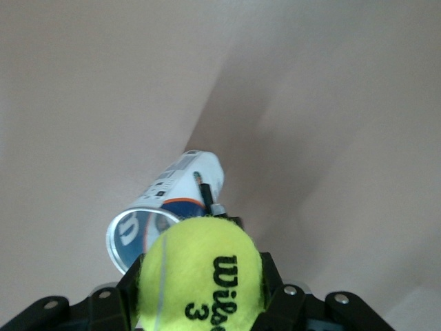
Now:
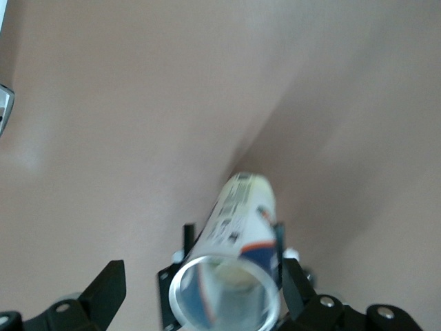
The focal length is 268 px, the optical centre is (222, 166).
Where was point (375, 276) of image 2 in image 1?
[322, 238]
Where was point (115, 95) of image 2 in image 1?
[64, 83]
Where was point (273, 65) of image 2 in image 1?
[210, 47]
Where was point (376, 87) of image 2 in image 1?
[306, 64]
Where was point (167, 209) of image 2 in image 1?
[127, 190]
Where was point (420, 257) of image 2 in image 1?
[359, 217]
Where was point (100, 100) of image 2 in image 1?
[50, 89]
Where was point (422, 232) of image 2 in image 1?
[358, 195]
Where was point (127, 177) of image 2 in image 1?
[86, 162]
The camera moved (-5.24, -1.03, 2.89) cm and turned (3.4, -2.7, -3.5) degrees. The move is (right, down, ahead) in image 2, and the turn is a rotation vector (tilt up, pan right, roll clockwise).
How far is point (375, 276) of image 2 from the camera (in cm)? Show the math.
Same point in image 1: (322, 238)
Lens distortion: small
Corrected for the turn = (322, 238) rotated by (-3.4, 2.7, 3.5) degrees = (333, 264)
Shift in x = 333 - 375 = -42 px
Pixels from centre = 333 - 222 = 111 px
Depth = (focal length · move right - pixels from centre · move ahead) / shift = (268 · (-5.24) - 111 · 2.89) / (-42) = (-1404.32 - 320.79) / (-42) = -1725.11 / (-42) = 41.1 cm
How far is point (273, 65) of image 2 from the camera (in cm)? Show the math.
Same point in image 1: (210, 47)
Lens distortion: small
Corrected for the turn = (210, 47) rotated by (-3.4, 2.7, 3.5) degrees = (229, 65)
Shift in x = 229 - 273 = -44 px
Pixels from centre = 229 - 222 = 7 px
Depth = (focal length · move right - pixels from centre · move ahead) / shift = (268 · (-5.24) - 7 · 2.89) / (-44) = (-1404.32 - 20.23) / (-44) = -1424.55 / (-44) = 32.4 cm
